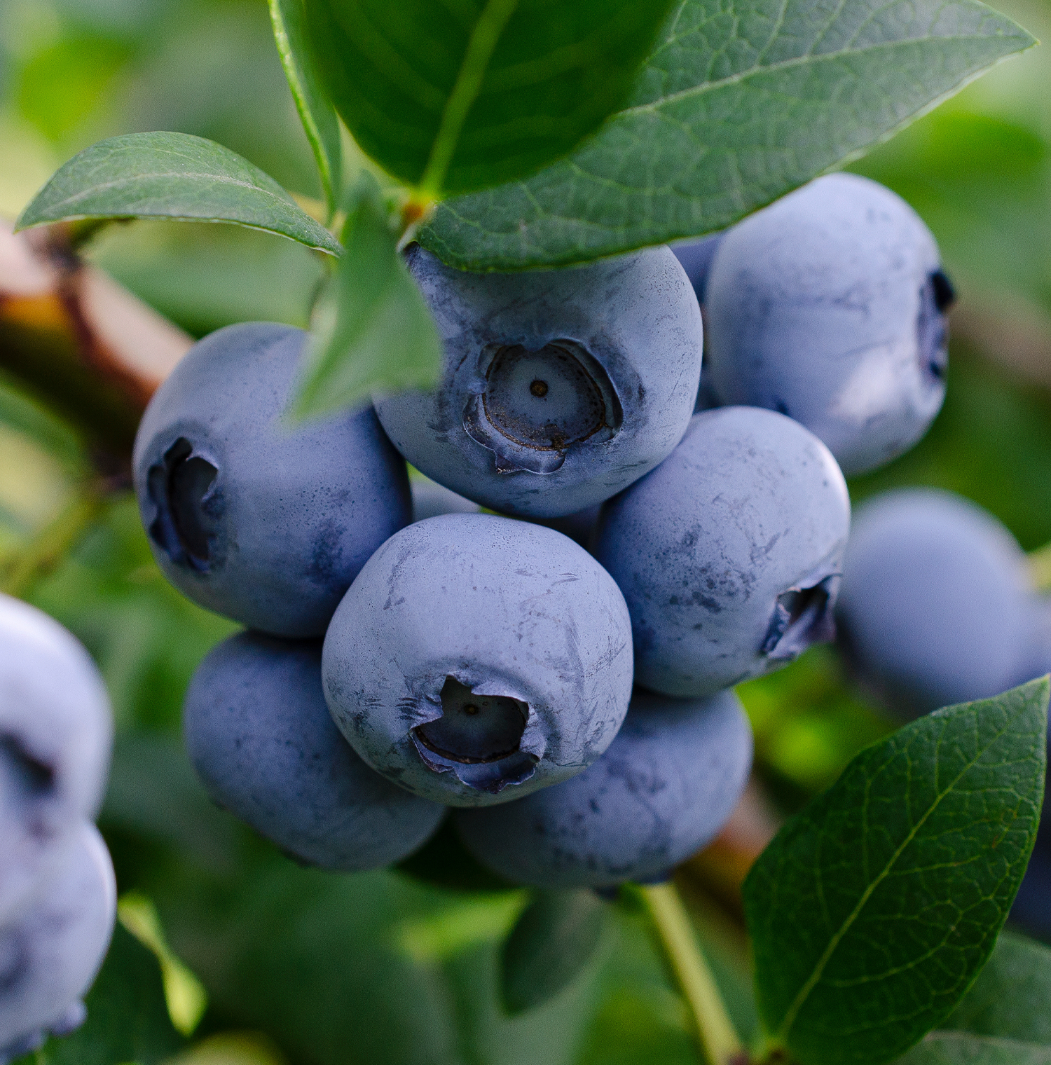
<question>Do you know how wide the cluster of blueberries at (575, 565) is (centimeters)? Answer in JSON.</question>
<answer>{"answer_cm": 4.7}</answer>
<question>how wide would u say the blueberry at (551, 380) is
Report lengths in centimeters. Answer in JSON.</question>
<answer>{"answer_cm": 1.6}</answer>
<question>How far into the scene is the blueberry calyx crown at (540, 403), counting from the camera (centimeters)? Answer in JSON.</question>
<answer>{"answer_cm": 8.3}</answer>
